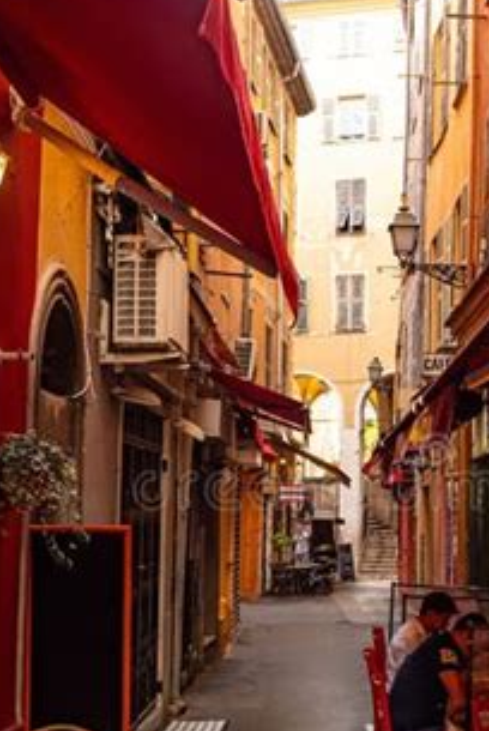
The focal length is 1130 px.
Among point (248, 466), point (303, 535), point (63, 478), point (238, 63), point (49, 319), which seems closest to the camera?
point (238, 63)

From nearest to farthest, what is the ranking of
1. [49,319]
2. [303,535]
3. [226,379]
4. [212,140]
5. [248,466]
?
[212,140] → [49,319] → [226,379] → [248,466] → [303,535]

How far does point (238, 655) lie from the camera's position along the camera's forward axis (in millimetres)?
17961

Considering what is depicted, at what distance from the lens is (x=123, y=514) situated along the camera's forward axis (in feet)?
33.9

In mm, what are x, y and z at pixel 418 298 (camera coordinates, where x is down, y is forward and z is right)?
(-1316, 22453, 3459)

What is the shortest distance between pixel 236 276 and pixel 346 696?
912 cm

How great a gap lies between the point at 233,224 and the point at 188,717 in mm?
8452

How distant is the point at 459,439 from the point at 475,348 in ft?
33.9

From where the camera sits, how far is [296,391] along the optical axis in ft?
128

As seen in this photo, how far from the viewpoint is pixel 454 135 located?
18521 mm

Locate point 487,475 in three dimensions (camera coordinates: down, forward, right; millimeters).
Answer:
(1526, 15400, 3372)

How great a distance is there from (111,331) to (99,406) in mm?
621

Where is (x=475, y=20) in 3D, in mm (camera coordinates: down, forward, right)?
(-4811, 16150, 3262)

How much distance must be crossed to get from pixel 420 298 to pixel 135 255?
12.9m

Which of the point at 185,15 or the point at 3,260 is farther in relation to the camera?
the point at 3,260

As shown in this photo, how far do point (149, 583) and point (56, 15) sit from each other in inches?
332

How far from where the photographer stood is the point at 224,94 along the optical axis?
3.80 meters

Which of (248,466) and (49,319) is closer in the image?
(49,319)

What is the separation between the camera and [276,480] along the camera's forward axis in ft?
111

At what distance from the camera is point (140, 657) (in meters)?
11.1

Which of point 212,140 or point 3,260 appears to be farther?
point 3,260

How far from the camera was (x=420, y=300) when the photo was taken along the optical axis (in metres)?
21.7

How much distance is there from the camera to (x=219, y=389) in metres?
13.2
